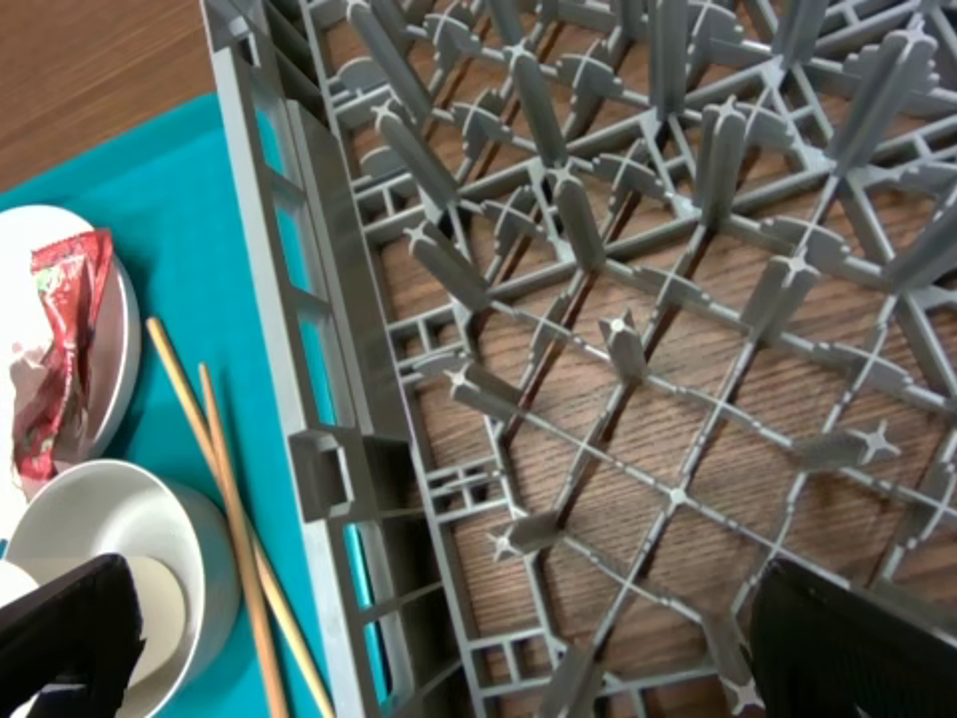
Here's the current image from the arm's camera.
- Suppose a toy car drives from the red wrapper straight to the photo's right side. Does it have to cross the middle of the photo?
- Yes.
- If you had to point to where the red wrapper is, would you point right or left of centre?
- Left.
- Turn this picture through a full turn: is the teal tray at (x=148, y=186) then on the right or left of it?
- Left.
